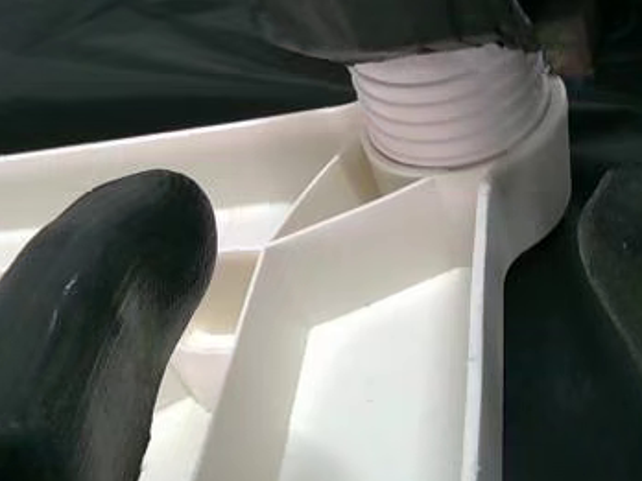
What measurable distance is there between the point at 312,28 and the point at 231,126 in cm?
7.2

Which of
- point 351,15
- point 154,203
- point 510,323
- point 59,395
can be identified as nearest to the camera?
point 59,395

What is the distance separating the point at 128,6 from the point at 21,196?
6.64 inches

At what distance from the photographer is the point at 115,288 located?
72mm

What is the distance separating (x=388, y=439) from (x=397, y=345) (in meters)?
0.025

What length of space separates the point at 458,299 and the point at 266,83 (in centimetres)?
14.1

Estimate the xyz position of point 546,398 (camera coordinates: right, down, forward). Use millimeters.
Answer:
(54, 38, 186)

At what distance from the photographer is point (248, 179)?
0.237 meters

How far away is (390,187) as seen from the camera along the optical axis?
0.670ft

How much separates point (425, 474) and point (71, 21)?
32.3 centimetres

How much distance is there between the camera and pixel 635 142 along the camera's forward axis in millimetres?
228

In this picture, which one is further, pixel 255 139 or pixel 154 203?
pixel 255 139

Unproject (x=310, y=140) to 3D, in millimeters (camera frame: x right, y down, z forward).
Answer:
(-3, -30, 222)

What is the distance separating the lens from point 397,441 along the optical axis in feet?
0.565

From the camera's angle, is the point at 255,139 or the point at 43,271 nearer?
the point at 43,271

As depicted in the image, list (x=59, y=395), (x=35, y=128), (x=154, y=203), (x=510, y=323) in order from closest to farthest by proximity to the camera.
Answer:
(x=59, y=395) < (x=154, y=203) < (x=510, y=323) < (x=35, y=128)

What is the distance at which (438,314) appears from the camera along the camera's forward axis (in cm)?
19.1

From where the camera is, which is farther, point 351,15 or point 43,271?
point 351,15

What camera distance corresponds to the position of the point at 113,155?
244mm

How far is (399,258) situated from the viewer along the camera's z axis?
195 mm

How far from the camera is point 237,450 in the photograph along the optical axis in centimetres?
16.4

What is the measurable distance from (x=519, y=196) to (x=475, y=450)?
2.88 inches

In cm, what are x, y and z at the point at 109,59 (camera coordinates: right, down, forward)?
(-9.9, -8.5, 35.0)
